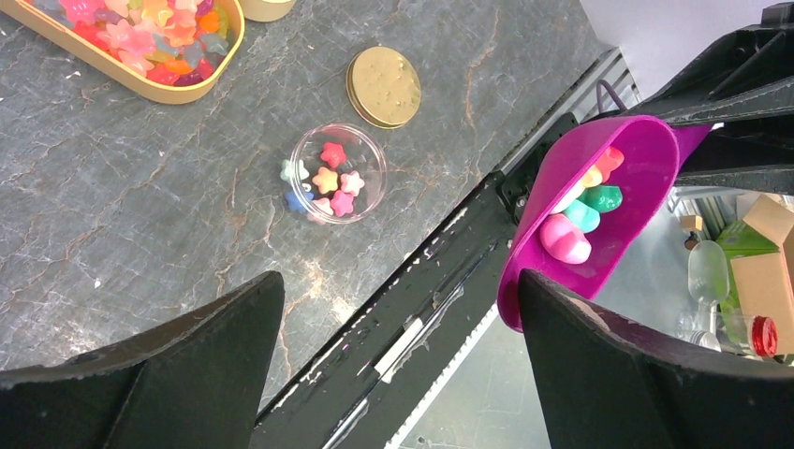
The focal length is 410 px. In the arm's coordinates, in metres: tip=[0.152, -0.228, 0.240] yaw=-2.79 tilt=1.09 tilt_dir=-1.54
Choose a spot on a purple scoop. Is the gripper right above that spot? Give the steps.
Purple scoop: at (640, 135)
Going straight down, the gripper lands at: (260, 274)
Gap right in the image: about 0.105 m
Gap up in the image: about 0.062 m
Image right, in the arm's axes = (cos(yaw), sin(yaw)) = (cos(-2.79), sin(-2.79)) = (-0.939, -0.344)
Image up, in the arm's axes = (-sin(yaw), cos(yaw)) = (0.344, -0.939)
Move = gap right * image right + gap up * image up = 0.105 * (-0.939, -0.344) + 0.062 * (0.344, -0.939) = (-0.077, -0.094) m
New position = tip + move = (0.152, -0.228) + (-0.077, -0.094) = (0.075, -0.322) m
Distance to move = sqrt((-0.077)^2 + (-0.094)^2) = 0.122 m
Lined up (within 0.02 m)? 0.122 >= 0.02, so no
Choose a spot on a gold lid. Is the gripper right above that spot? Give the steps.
Gold lid: at (384, 89)
Going straight down, the gripper lands at: (260, 274)
Gap right in the image: about 0.113 m
Gap up in the image: about 0.189 m
Image right, in the arm's axes = (cos(yaw), sin(yaw)) = (cos(-2.79), sin(-2.79)) = (-0.939, -0.344)
Image up, in the arm's axes = (-sin(yaw), cos(yaw)) = (0.344, -0.939)
Move = gap right * image right + gap up * image up = 0.113 * (-0.939, -0.344) + 0.189 * (0.344, -0.939) = (-0.041, -0.216) m
New position = tip + move = (0.152, -0.228) + (-0.041, -0.216) = (0.111, -0.444) m
Distance to move = sqrt((-0.041)^2 + (-0.216)^2) = 0.220 m
Lined up (within 0.02 m)? 0.220 >= 0.02, so no
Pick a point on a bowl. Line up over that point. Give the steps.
Bowl: at (323, 135)
Going straight down, the gripper lands at: (260, 274)
Gap right in the image: about 0.052 m
Gap up in the image: about 0.131 m
Image right, in the arm's axes = (cos(yaw), sin(yaw)) = (cos(-2.79), sin(-2.79)) = (-0.939, -0.344)
Image up, in the arm's axes = (-sin(yaw), cos(yaw)) = (0.344, -0.939)
Move = gap right * image right + gap up * image up = 0.052 * (-0.939, -0.344) + 0.131 * (0.344, -0.939) = (-0.004, -0.141) m
New position = tip + move = (0.152, -0.228) + (-0.004, -0.141) = (0.148, -0.369) m
Distance to move = sqrt((-0.004)^2 + (-0.141)^2) = 0.141 m
Lined up to begin with (within 0.02 m)? 0.141 >= 0.02, so no
